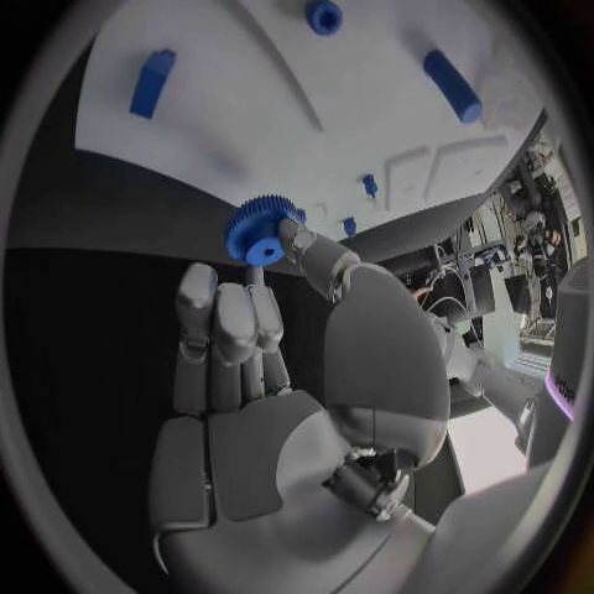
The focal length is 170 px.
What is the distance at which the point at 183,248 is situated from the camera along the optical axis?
0.746ft

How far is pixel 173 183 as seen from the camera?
11.4 centimetres

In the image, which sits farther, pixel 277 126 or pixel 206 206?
pixel 206 206

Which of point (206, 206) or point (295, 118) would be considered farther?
point (206, 206)

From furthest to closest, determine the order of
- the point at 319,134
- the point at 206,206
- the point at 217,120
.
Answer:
the point at 206,206
the point at 319,134
the point at 217,120

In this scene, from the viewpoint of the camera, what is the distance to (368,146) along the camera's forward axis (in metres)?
0.119

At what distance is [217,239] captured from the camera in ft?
0.773

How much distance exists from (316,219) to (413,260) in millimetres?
1485

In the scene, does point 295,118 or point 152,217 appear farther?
point 152,217

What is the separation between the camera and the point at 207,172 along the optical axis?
116mm

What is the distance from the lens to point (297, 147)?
0.117 metres

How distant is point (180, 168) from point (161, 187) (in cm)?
3.1

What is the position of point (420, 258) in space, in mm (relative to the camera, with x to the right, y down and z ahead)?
(1149, -274, 1224)

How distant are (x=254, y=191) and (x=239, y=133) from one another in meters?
0.063

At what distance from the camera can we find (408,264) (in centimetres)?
130.3

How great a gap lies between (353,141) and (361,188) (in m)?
0.075

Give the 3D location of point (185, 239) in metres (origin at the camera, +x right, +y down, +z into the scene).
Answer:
(-0.156, -0.066, 0.207)

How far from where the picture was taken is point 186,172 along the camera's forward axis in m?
0.107

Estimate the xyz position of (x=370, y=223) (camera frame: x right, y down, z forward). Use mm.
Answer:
(146, -109, 281)

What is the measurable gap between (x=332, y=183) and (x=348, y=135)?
0.060 metres

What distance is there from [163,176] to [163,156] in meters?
0.023

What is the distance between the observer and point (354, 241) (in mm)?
376

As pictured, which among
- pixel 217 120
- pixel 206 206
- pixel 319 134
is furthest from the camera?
pixel 206 206
